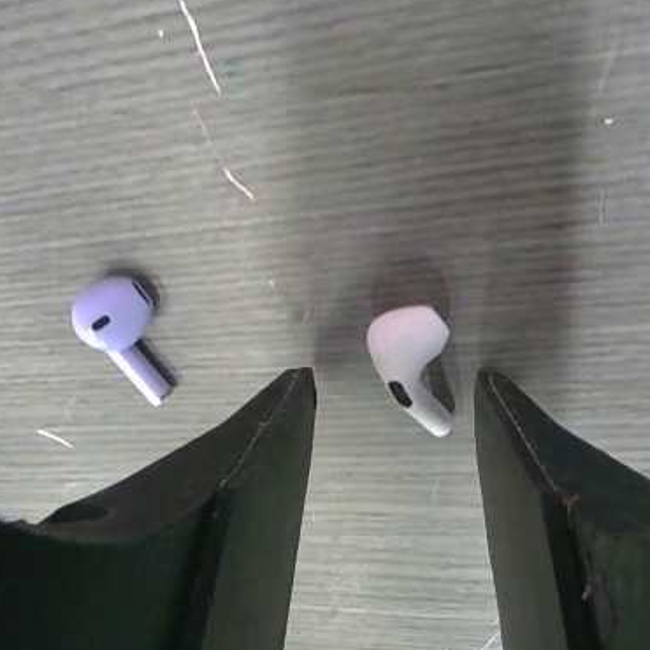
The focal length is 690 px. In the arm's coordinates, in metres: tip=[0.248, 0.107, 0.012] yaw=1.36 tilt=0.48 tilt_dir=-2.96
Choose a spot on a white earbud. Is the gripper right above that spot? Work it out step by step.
White earbud: at (406, 336)
Where the gripper would land: (393, 387)
Gap right in the picture ≈ 0.004 m
Gap up in the picture ≈ 0.016 m
Picture right, in the arm's axes = (cos(yaw), sin(yaw)) = (cos(1.36), sin(1.36)) = (0.209, 0.978)
Picture up, in the arm's axes = (-sin(yaw), cos(yaw)) = (-0.978, 0.209)
Move = gap right × picture right + gap up × picture up = 0.004 × (0.209, 0.978) + 0.016 × (-0.978, 0.209) = (-0.015, 0.007) m
Goal = tip + move = (0.248, 0.107) + (-0.015, 0.007) = (0.233, 0.114) m
Distance to move = √((-0.015)² + 0.007²) = 0.017 m
Lined up (within 0.02 m)? 0.017 < 0.02, so yes
